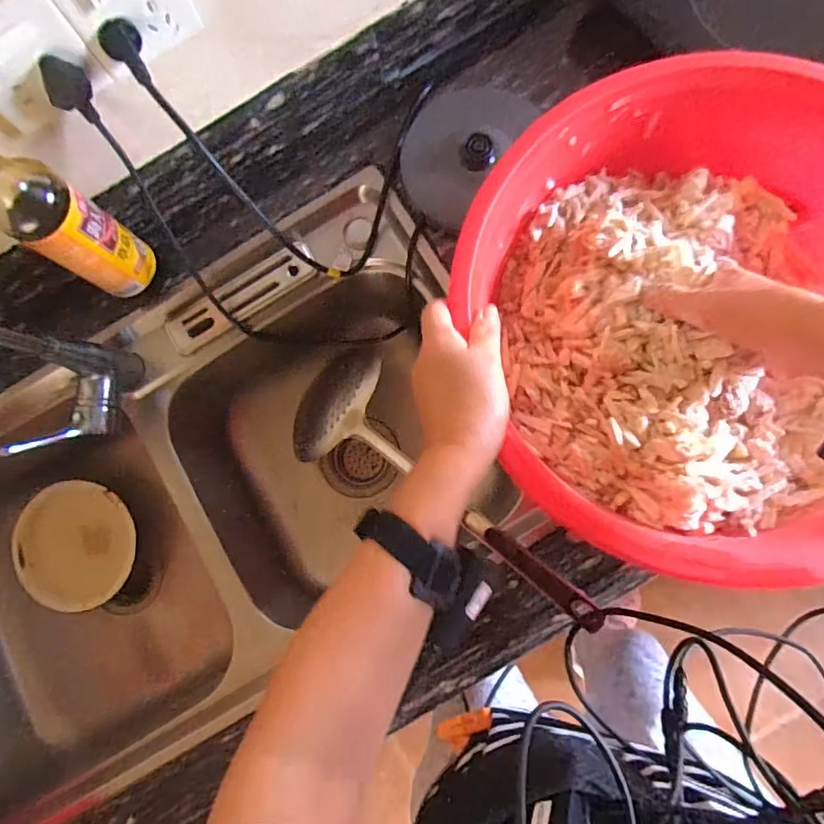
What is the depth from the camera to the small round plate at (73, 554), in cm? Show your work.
Edge pixels: (75, 479), (75, 613)
Physical span parallel to the image plane ≈ 18.4 cm
Apparent span = 613 − 479 = 134 px
Focal length ≈ 530 px
Distance = focal length × physical span ÷ apparent span = 530 × 18.4 ÷ 134 = 72.8 cm
